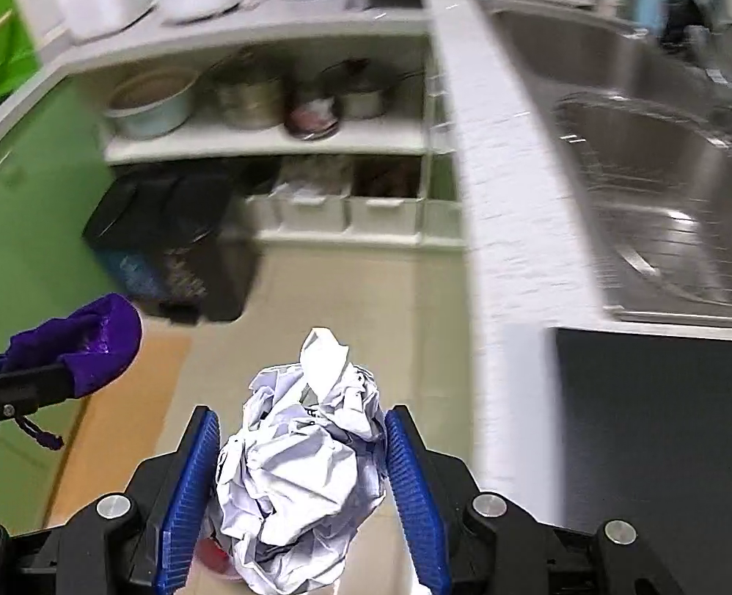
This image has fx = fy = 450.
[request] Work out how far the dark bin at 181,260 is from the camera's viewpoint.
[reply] 1063 mm
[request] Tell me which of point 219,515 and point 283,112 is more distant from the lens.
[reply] point 283,112
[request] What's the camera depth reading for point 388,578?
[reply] 855 mm
